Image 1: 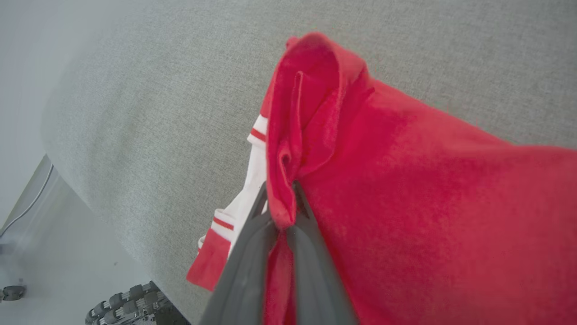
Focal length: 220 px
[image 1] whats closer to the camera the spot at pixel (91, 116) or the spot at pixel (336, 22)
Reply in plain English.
Closer: the spot at pixel (336, 22)
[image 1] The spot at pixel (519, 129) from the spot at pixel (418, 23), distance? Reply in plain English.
It comes to 10 cm.
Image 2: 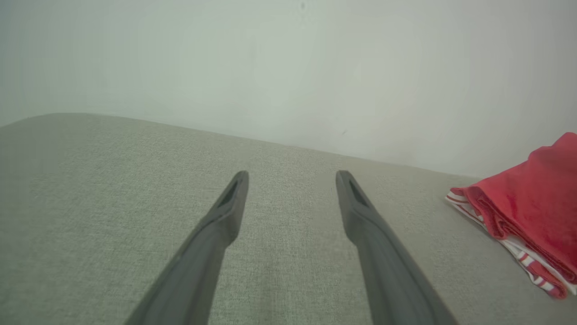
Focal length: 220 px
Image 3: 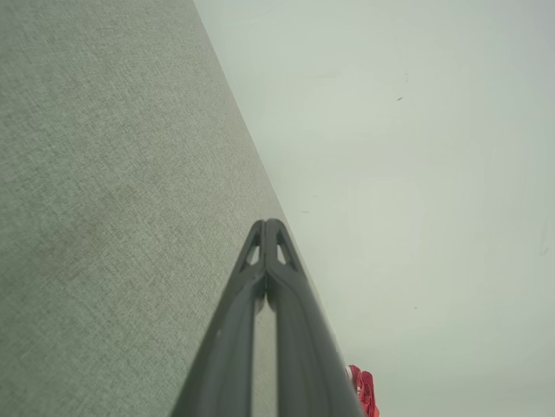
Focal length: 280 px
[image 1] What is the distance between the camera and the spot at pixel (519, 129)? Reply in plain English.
It's 12 cm away.
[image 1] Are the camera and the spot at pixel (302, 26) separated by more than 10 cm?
Yes.
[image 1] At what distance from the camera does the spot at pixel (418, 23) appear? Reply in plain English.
It's about 16 cm away.
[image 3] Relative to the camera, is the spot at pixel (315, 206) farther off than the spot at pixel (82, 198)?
Yes.
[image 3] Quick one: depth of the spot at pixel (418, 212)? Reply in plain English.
65 cm, roughly.
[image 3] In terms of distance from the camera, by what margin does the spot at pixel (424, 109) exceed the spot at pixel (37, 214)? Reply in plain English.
Something like 43 cm.
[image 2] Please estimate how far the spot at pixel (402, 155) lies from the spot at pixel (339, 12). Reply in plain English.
roughly 42 cm
